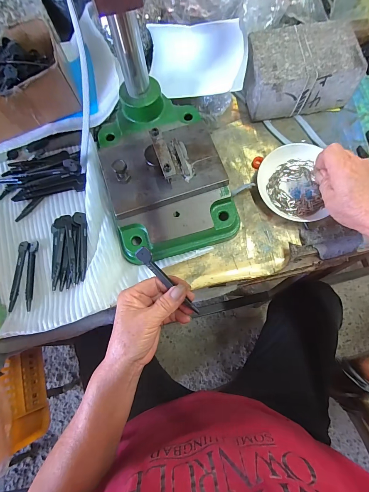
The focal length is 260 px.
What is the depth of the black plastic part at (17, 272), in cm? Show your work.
Edge pixels: (25, 241), (9, 313)
Actual size ≈ 9.9 cm
Size in pixels = √((25 − 9)² + (313 − 241)²) = 74 px
Distance = focal length × actual size / size in pixels = 260 × 9.9 / 74 = 34.8 cm
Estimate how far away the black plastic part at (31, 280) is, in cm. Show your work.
Edge pixels: (34, 242), (27, 311)
Actual size ≈ 9.5 cm
Size in pixels = √((34 − 27)² + (311 − 242)²) = 69 px
Distance = focal length × actual size / size in pixels = 260 × 9.5 / 69 = 35.8 cm
